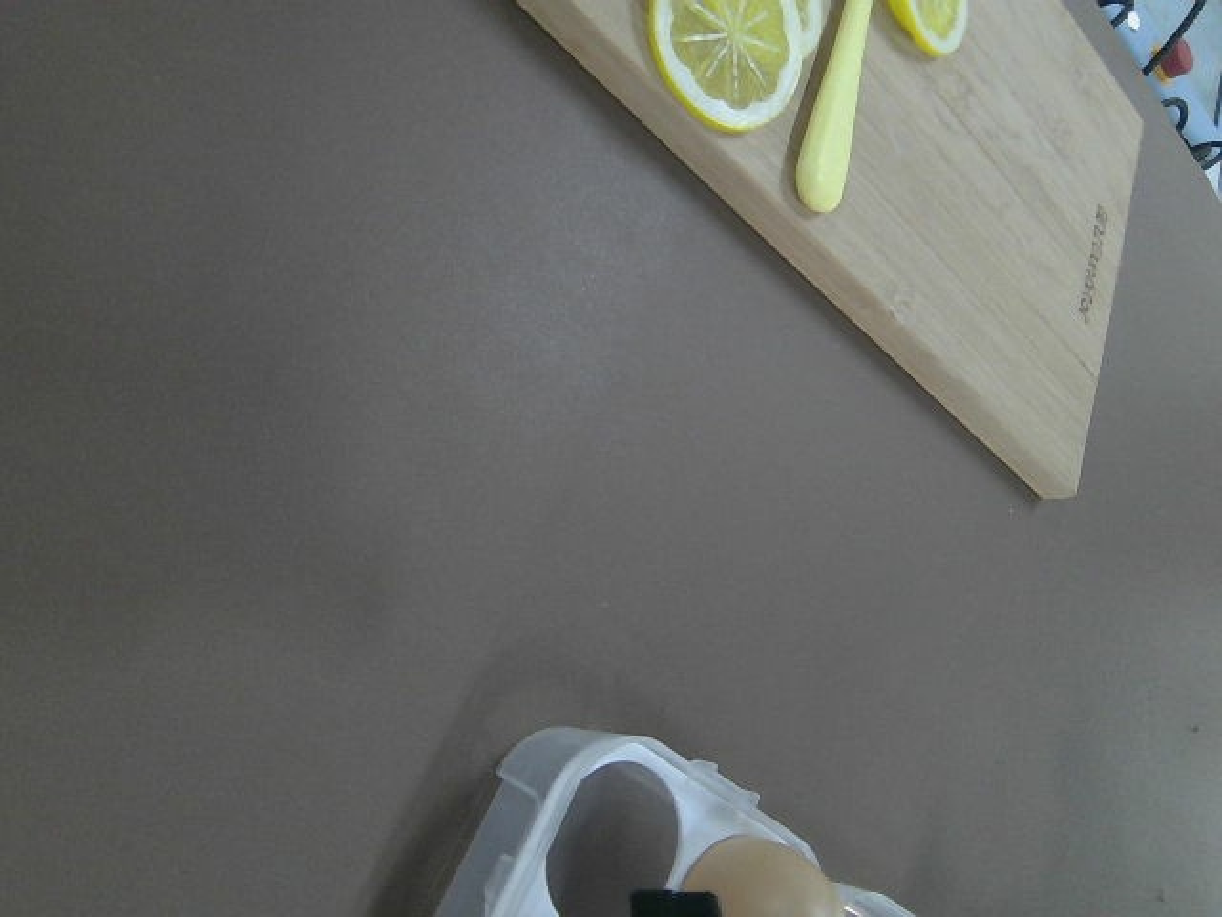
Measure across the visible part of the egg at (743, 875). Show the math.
Actual size ≈ 3.6 cm
Opposite edges: (686, 875), (823, 875)
Size in pixels = 823 − 686 = 137 px
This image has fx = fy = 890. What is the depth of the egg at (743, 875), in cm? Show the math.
Depth = focal length × actual size / size in pixels = 890 × 3.6 / 137 = 23.4 cm
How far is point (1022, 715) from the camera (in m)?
0.394
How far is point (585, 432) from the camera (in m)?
0.270
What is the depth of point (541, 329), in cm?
26.5
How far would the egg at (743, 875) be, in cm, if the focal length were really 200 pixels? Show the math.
Depth = focal length × actual size / size in pixels = 200 × 3.6 / 137 = 5.3 cm
